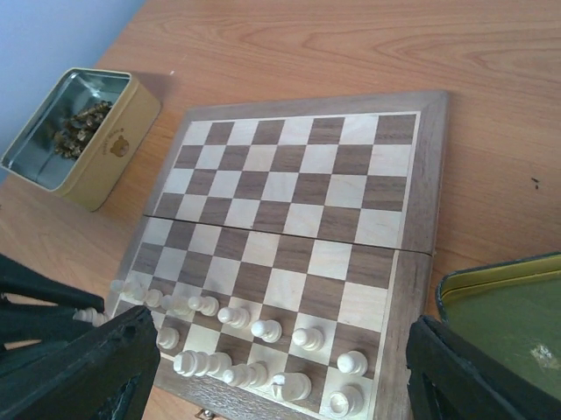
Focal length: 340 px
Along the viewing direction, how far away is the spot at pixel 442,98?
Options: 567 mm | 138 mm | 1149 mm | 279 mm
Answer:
279 mm
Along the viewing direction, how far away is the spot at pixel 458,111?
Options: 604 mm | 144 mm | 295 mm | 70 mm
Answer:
295 mm
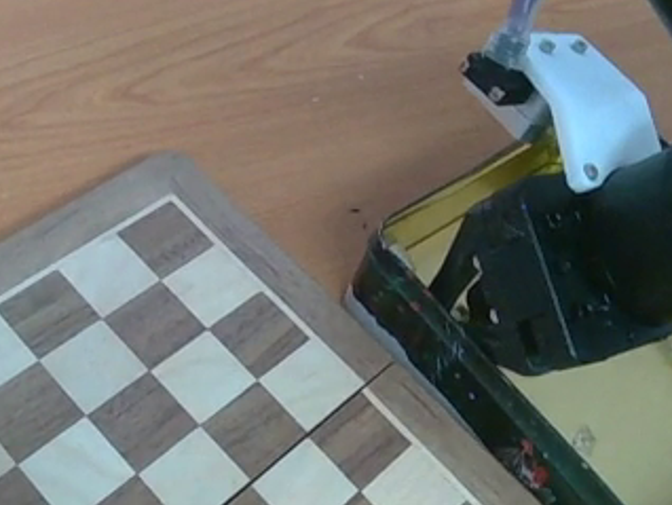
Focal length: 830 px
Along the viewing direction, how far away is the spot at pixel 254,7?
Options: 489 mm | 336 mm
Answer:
489 mm
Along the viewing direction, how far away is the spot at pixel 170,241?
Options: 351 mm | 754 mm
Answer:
351 mm
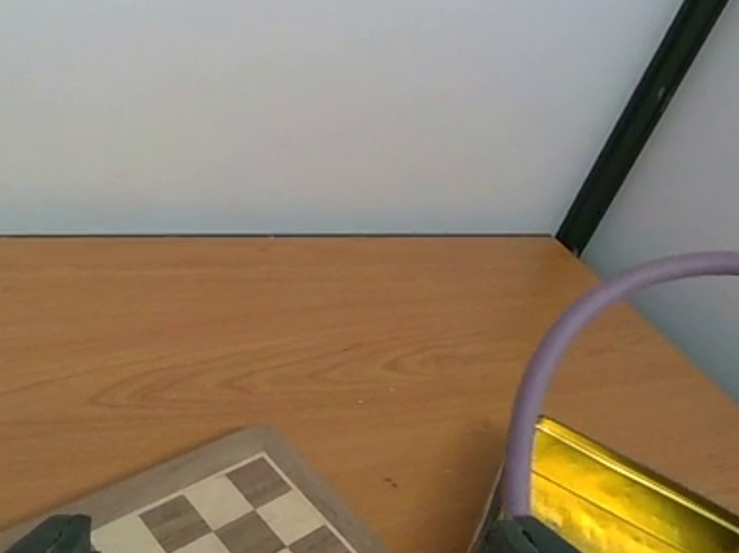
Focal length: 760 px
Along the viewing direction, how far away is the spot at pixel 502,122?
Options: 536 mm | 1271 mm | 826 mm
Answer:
826 mm
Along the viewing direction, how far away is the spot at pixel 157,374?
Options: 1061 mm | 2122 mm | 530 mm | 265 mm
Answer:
530 mm
